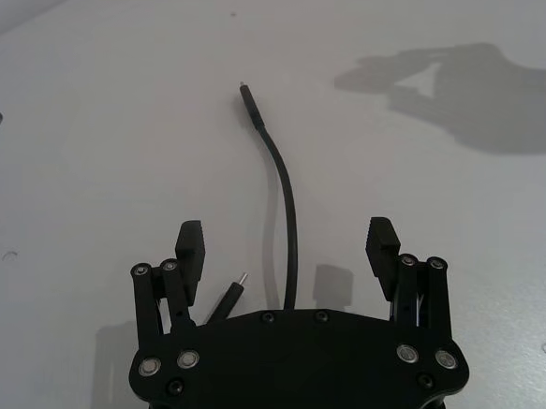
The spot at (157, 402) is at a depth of 0.089 m.
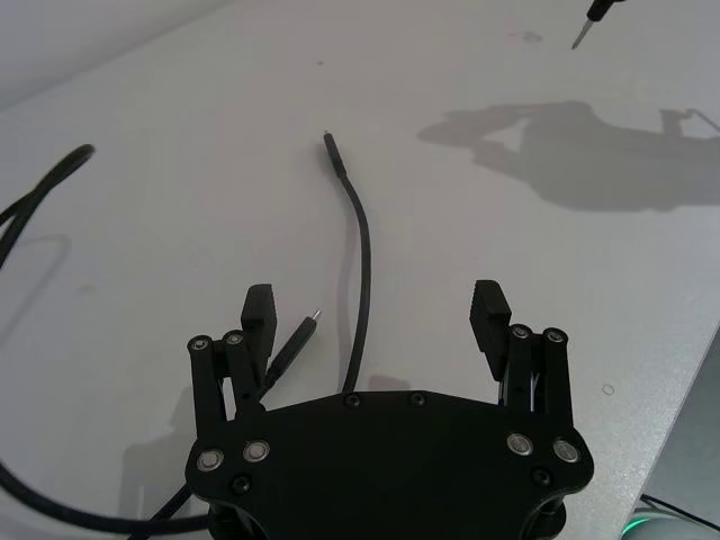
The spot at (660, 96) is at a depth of 0.364 m.
